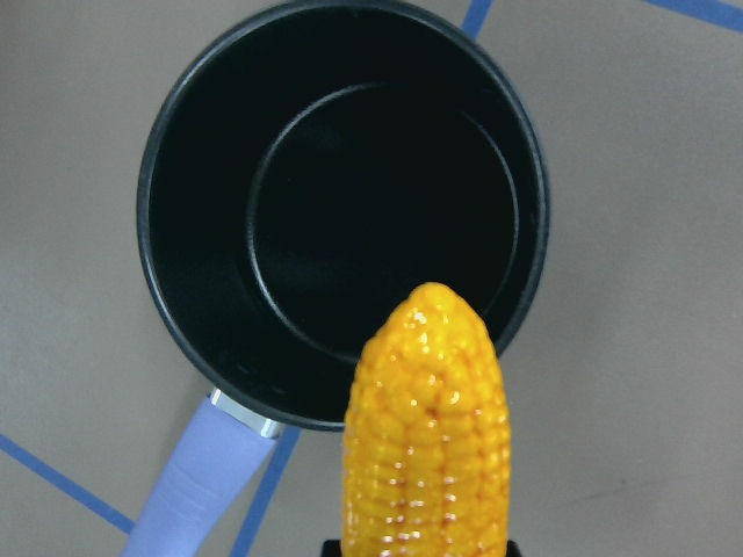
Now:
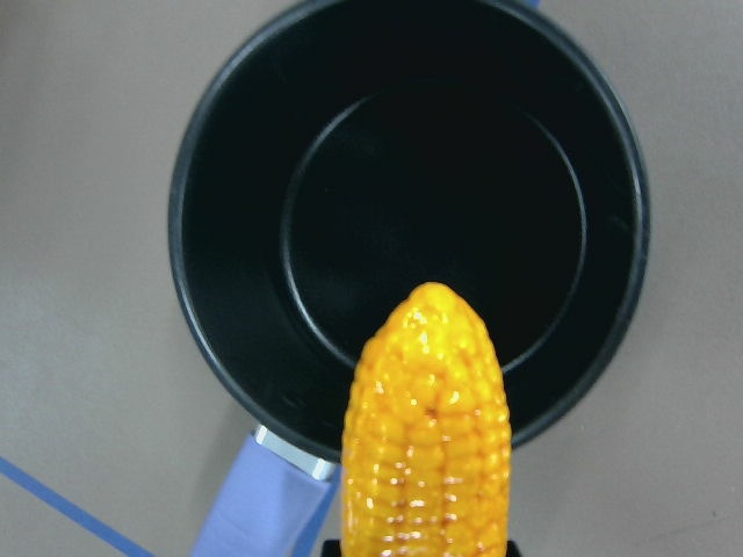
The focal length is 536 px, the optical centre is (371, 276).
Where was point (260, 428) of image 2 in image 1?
[215, 391]
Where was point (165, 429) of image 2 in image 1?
[134, 397]
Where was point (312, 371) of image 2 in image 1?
[268, 345]
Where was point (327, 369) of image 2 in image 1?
[283, 344]
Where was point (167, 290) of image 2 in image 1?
[140, 267]
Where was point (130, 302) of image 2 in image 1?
[105, 277]
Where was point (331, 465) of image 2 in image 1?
[278, 425]
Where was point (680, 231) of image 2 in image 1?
[602, 229]
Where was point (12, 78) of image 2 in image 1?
out of view
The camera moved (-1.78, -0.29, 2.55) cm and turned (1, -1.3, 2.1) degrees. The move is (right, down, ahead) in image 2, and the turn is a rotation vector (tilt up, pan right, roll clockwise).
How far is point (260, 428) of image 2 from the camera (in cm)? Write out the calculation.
Same point in image 1: (215, 391)
Lens distortion: small
Without the rotation = (215, 391) rotated by (-1, 1.3, -2.1) degrees = (232, 405)
Parallax in x = 232 - 260 = -28 px
Pixels from centre = 232 - 371 = -139 px
Depth = (focal length · move right - pixels from centre · move ahead) / parallax = (536 · (-1.78) - (-139) · 2.55) / (-28) = (-954.08 - (-354.45)) / (-28) = -599.63 / (-28) = 21.4 cm
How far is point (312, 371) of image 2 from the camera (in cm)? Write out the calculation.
Same point in image 1: (268, 345)
Lens distortion: small
Without the rotation = (268, 345) rotated by (-1, 1.3, -2.1) degrees = (283, 358)
Parallax in x = 283 - 312 = -29 px
Pixels from centre = 283 - 371 = -88 px
Depth = (focal length · move right - pixels from centre · move ahead) / parallax = (536 · (-1.78) - (-88) · 2.55) / (-29) = (-954.08 - (-224.4)) / (-29) = -729.68 / (-29) = 25.2 cm
